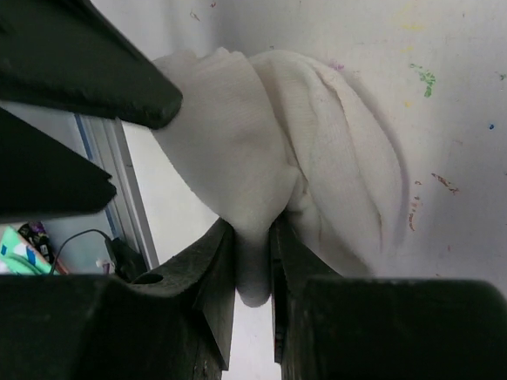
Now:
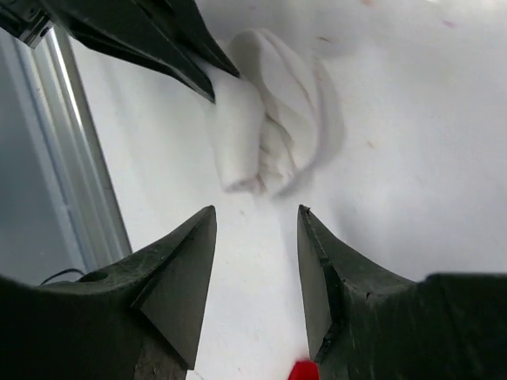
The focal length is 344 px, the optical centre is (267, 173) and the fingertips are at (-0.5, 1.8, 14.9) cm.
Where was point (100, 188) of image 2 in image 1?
[122, 163]
